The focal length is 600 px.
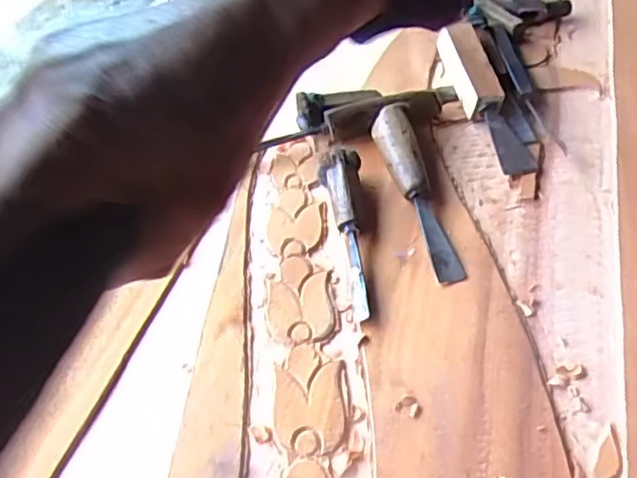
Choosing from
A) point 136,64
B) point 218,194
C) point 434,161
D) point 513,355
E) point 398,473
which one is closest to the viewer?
point 136,64

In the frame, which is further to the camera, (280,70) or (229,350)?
(229,350)

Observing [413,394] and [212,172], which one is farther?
[413,394]

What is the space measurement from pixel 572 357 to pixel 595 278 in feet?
0.270

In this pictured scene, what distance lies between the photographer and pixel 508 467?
0.392m

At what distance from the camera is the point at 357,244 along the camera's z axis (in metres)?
0.522

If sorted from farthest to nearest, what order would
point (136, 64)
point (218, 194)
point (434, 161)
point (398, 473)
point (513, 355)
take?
1. point (434, 161)
2. point (513, 355)
3. point (398, 473)
4. point (218, 194)
5. point (136, 64)

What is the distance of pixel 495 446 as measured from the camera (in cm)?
40.2

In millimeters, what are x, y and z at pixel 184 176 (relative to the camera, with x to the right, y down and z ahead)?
(-48, -22, 216)

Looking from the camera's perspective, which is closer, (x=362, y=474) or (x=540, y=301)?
(x=362, y=474)

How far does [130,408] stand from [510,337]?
11.52 inches

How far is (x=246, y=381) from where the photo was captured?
0.453 meters

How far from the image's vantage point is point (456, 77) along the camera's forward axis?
0.660m

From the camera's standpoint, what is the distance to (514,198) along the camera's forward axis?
56.4 cm

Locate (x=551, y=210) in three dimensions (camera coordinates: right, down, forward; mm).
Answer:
(214, -26, 550)

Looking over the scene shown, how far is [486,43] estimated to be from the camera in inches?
26.84

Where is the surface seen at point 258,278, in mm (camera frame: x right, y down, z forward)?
(-52, 34, 523)

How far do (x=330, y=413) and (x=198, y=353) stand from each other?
119mm

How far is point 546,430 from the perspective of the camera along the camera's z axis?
1.334ft

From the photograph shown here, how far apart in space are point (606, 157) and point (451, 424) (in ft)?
1.093

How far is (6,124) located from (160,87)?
2.10 inches

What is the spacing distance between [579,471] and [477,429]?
2.67 inches

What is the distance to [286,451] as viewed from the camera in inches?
16.27
